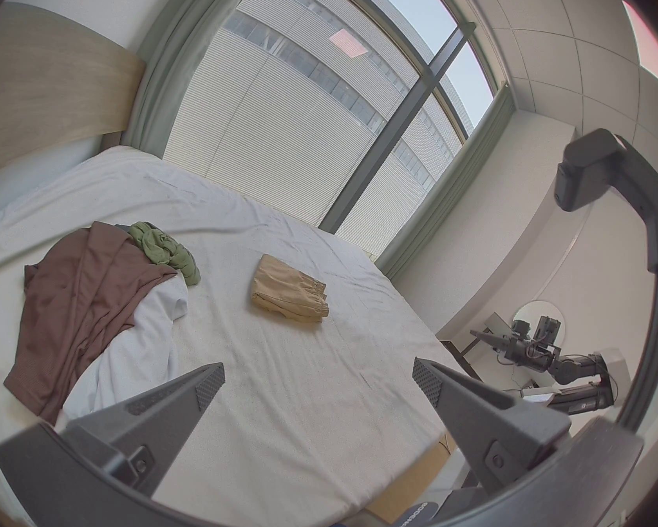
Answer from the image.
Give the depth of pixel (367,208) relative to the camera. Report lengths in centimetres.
179.0 cm
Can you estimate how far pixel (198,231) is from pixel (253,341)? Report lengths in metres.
0.422 m
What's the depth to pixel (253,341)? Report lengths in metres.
0.417 m
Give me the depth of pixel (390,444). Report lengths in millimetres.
373 mm
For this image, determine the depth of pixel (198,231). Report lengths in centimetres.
59.2 cm
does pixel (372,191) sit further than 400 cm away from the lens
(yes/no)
no
